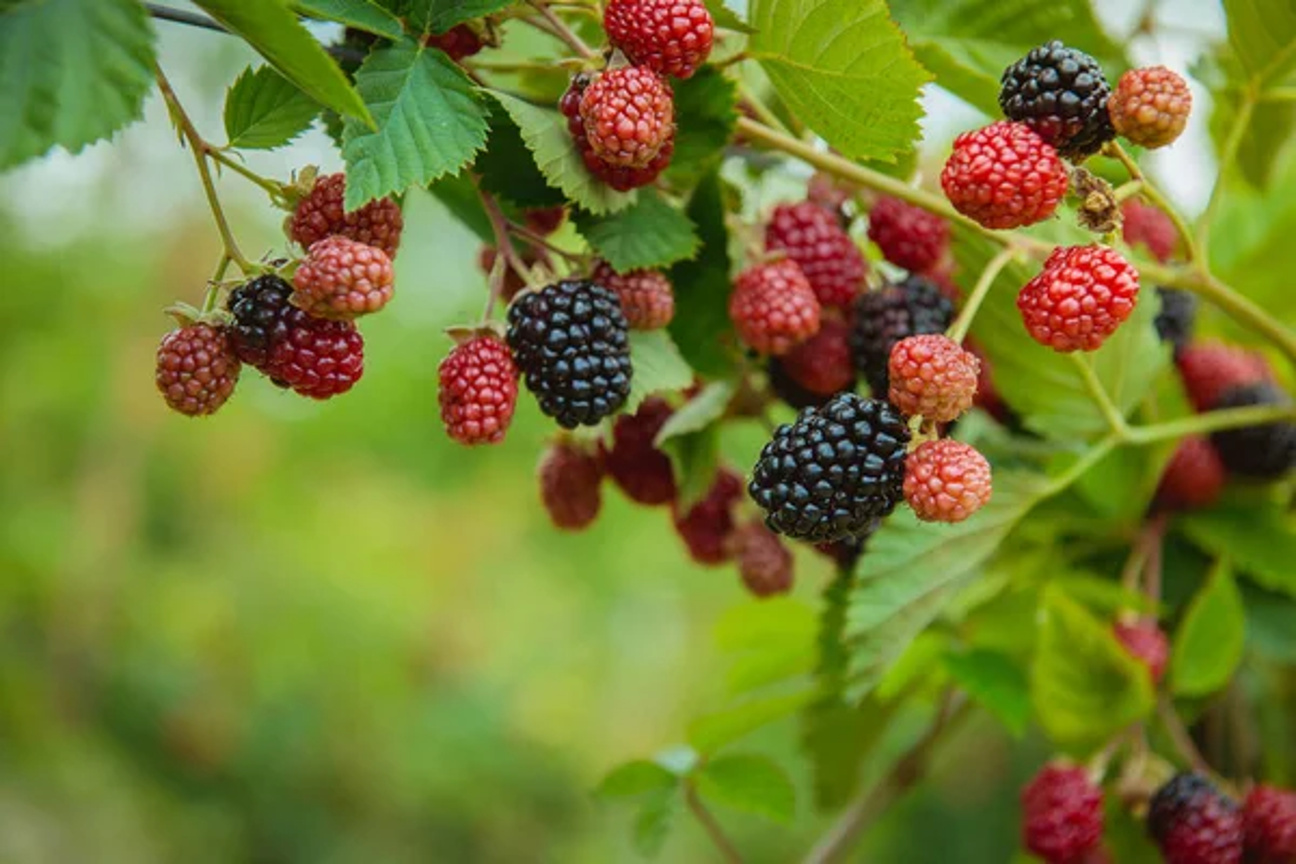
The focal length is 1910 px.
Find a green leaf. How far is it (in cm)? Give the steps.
Pixel: (923, 575)
Opposite edges: (849, 677), (1020, 476)
Span in the image = √((1020 − 849)² + (677 − 476)²) = 264 px
Actual span ≈ 4.8 cm
Depth = focal length × actual span ÷ span in the image = 1910 × 4.8 ÷ 264 = 34.7 cm
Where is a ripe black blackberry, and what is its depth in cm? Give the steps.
Pixel: (832, 469)
Opposite edges: (765, 517), (903, 417)
Span in the image = √((903 − 765)² + (517 − 417)²) = 170 px
Actual span ≈ 2.5 cm
Depth = focal length × actual span ÷ span in the image = 1910 × 2.5 ÷ 170 = 28.1 cm
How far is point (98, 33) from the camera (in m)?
0.245
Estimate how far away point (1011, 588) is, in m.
0.425
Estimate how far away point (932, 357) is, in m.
0.276
